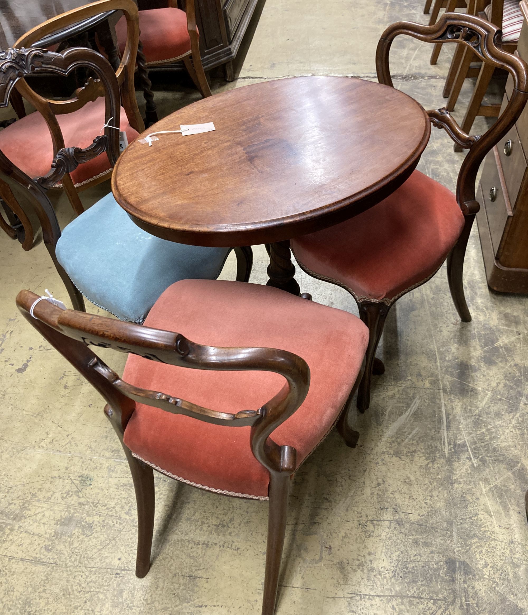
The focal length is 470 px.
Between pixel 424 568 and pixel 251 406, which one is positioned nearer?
pixel 251 406

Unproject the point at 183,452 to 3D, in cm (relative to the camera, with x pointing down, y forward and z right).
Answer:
(28, 90, -16)

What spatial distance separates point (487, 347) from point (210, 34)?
8.35 feet

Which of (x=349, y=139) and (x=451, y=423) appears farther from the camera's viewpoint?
(x=451, y=423)

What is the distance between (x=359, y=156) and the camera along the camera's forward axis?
1.17 meters

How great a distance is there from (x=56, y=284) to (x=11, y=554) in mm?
1103

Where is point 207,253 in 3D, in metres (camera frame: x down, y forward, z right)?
(-0.16, 1.39, -0.17)

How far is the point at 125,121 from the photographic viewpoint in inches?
71.1

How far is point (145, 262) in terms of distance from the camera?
4.39 feet

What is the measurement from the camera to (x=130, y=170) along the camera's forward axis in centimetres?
124

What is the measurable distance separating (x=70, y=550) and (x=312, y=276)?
1.01 m

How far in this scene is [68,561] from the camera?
1.25 meters

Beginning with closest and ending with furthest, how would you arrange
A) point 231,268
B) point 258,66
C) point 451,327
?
point 451,327 < point 231,268 < point 258,66

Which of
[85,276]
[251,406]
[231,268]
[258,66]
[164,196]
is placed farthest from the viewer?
[258,66]

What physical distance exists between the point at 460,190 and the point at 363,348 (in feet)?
2.13

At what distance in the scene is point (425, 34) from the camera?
1.36m

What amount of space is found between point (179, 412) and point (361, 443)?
2.80 ft

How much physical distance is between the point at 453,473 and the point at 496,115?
6.37 ft

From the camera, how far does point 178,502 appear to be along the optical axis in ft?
4.40

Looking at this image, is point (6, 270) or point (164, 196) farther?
point (6, 270)

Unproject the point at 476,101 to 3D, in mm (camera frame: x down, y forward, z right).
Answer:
(-1012, 2303, 1046)

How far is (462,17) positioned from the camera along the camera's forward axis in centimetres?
128

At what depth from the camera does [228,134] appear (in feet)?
4.33
